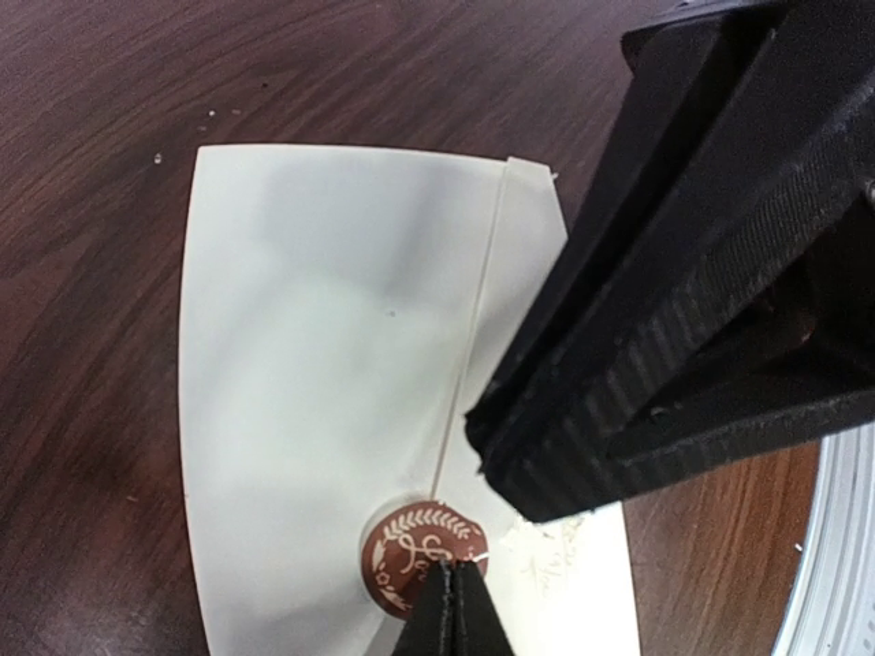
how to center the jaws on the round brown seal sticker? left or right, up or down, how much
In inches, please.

Left: 0.2 in, then up: 0.3 in

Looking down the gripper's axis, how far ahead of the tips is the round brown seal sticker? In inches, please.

0.3 in

